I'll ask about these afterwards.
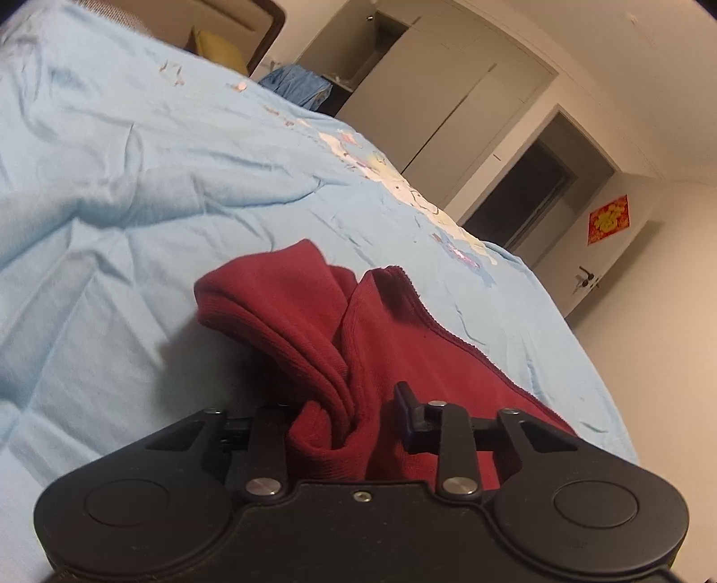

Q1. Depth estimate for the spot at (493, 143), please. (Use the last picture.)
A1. About 2.51 m

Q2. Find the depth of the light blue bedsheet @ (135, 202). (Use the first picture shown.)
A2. About 0.15 m

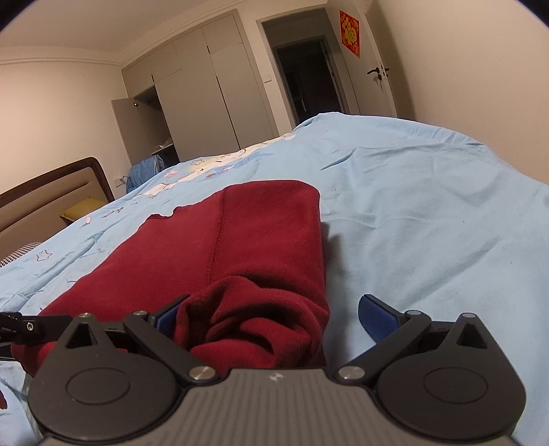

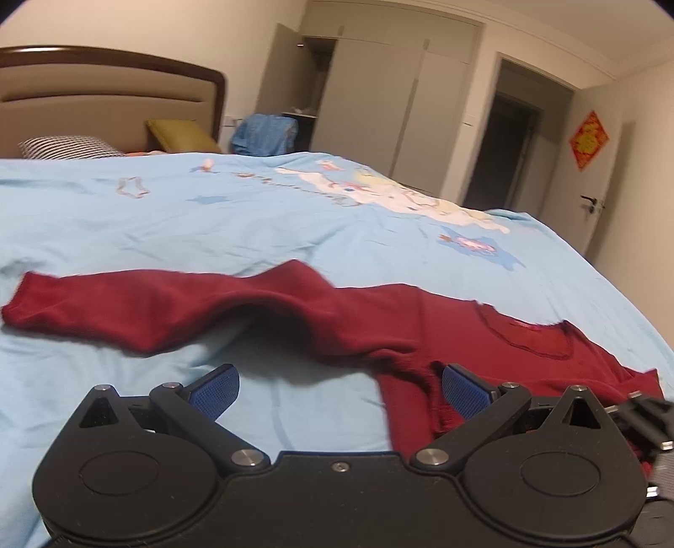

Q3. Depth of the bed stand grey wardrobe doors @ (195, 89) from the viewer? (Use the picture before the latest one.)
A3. About 2.57 m

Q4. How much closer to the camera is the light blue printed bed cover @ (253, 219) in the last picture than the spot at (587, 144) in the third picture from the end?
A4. 1.88 m

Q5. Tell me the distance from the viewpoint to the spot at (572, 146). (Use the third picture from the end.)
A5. About 3.11 m

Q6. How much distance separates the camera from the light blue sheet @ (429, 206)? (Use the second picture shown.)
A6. About 0.18 m

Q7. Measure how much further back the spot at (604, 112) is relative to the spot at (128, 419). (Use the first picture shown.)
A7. About 2.02 m

